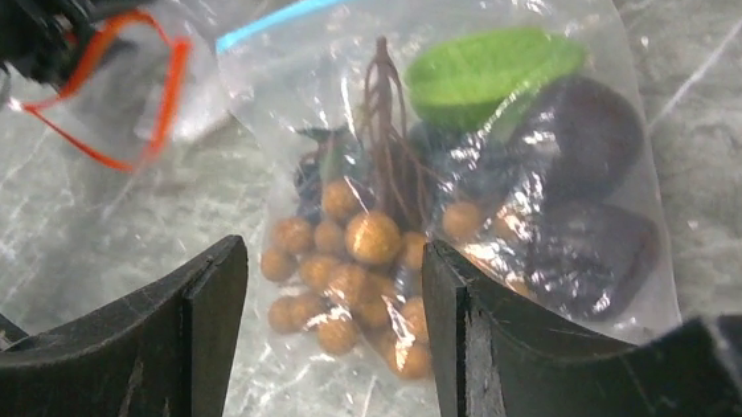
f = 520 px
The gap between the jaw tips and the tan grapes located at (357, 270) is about 12 centimeters.
